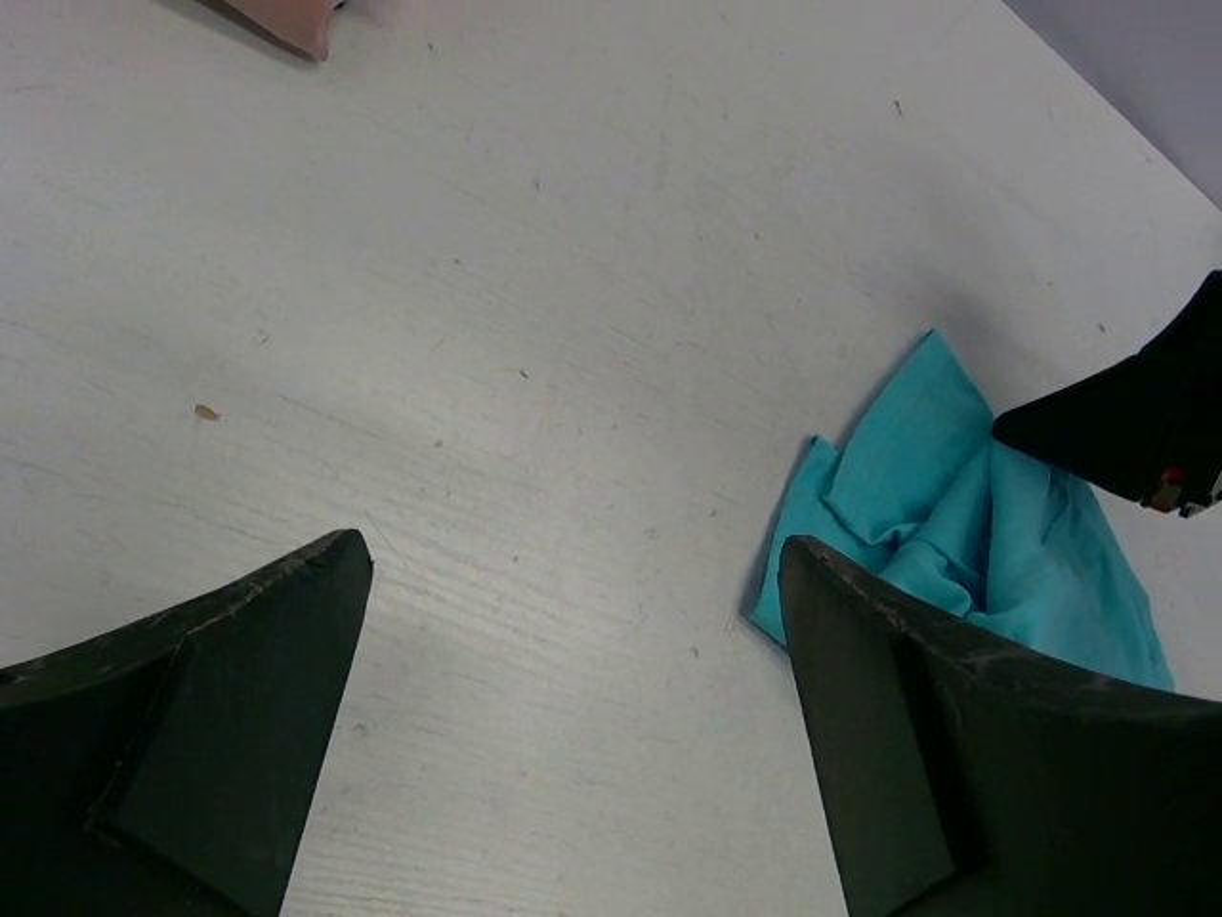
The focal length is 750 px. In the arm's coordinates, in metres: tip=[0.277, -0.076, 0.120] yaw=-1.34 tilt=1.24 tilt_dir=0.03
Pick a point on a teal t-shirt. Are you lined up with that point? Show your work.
Teal t-shirt: pixel (955, 507)
Going straight down, the gripper lands at: (410, 604)
Offset right in the image: about 0.240 m
Offset up in the image: about 0.056 m
Image right, in the arm's axes = (cos(yaw), sin(yaw)) = (cos(-1.34), sin(-1.34)) = (0.229, -0.973)
Image up, in the arm's axes = (-sin(yaw), cos(yaw)) = (0.973, 0.229)
Move = offset right * image right + offset up * image up = 0.240 * (0.229, -0.973) + 0.056 * (0.973, 0.229) = (0.109, -0.221) m
Goal = tip + move = (0.277, -0.076) + (0.109, -0.221) = (0.386, -0.297) m
Length of the move = sqrt(0.109^2 + (-0.221)^2) = 0.246 m
Lined up (within 0.02 m)? 0.246 >= 0.02, so no
